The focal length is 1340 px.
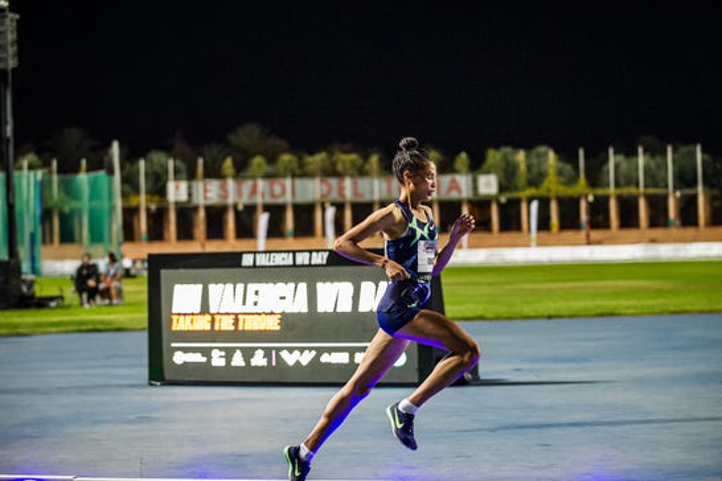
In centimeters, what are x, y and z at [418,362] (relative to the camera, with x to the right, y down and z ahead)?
(63, 134, 1476)

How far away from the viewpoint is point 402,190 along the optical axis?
7.94m

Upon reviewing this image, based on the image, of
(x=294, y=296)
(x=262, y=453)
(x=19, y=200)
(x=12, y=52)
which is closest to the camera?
(x=262, y=453)

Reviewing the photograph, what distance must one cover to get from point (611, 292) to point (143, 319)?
1439 centimetres

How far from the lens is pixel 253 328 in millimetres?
15386

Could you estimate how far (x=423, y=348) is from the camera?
1482cm

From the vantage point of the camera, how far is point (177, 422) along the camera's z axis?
1224 centimetres

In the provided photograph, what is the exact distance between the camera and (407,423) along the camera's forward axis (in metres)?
8.14

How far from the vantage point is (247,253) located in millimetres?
15573

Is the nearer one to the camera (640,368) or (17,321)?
(640,368)

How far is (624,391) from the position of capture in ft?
46.6

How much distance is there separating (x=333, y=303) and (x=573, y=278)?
3718 cm

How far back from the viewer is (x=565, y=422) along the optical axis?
38.4 feet

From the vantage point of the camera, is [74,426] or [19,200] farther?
[19,200]

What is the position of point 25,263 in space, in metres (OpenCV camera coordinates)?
(-10.49, 0.72, 42.04)

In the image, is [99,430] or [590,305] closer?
[99,430]

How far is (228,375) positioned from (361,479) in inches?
273

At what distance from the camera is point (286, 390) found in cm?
1495

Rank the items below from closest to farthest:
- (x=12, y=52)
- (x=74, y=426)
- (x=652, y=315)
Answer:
(x=74, y=426) → (x=652, y=315) → (x=12, y=52)

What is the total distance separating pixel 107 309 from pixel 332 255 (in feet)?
76.7

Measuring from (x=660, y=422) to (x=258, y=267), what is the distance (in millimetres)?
5520

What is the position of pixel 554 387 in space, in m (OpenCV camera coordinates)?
(2.13, 1.62, 14.80)

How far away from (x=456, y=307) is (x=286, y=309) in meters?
19.5
